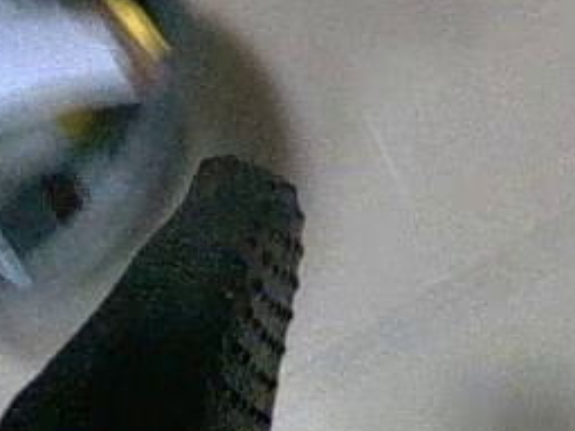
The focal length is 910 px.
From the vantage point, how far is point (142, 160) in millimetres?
425

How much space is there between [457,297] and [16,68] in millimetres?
328

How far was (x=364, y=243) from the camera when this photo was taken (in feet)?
2.025

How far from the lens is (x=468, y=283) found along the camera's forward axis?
61.2cm

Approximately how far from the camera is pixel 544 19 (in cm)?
63.5

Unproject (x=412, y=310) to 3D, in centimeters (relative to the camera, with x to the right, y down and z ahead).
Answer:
(8.4, 6.3, 61.1)

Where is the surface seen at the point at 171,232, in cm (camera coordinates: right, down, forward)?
(-1.0, 0.1, 8.5)

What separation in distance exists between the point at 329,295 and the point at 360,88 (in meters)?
0.144

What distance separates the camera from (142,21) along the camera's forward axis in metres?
0.429

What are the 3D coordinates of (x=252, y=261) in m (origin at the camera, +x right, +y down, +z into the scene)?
(-0.003, 0.004, 0.080)

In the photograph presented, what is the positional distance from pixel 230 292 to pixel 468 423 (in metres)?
0.556

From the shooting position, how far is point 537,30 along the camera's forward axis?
63.4cm

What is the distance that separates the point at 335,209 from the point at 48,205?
223mm

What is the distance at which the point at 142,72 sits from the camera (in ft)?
1.390

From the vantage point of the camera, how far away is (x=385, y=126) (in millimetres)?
627

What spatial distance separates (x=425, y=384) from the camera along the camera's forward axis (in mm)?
604
